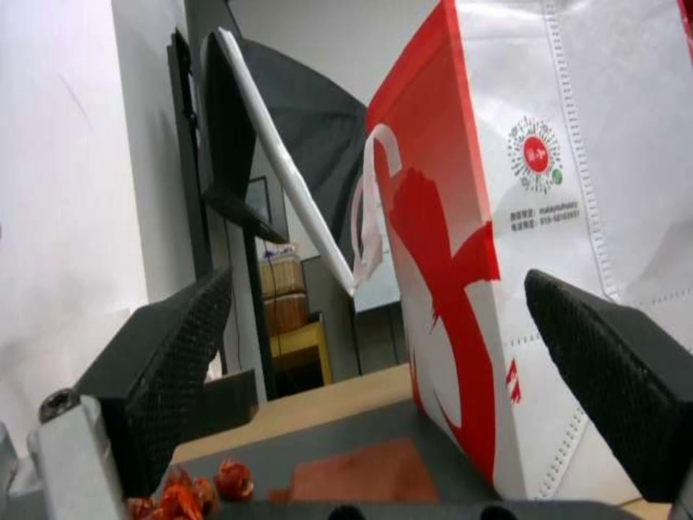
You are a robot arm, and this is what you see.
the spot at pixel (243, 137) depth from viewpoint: 120.7cm
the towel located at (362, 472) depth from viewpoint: 35.1cm
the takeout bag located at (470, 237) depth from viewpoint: 27.8cm
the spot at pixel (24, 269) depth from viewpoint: 87.7cm
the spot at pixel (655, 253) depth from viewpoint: 28.5cm
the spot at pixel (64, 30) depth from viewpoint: 87.9cm
